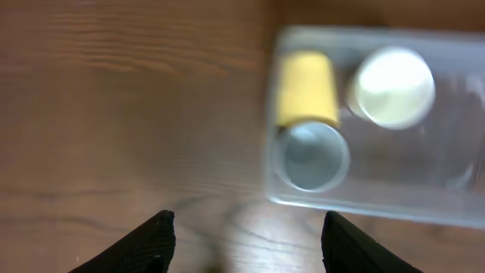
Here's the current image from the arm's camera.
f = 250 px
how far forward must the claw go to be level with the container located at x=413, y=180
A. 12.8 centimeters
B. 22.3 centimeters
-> B.
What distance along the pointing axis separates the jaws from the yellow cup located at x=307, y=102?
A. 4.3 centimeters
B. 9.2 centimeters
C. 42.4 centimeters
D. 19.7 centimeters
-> D.
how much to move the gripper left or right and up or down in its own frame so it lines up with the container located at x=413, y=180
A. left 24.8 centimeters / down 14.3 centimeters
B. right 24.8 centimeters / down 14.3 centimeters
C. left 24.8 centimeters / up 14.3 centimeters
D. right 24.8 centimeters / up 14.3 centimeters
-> B.
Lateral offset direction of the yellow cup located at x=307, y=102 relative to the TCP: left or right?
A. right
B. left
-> A.
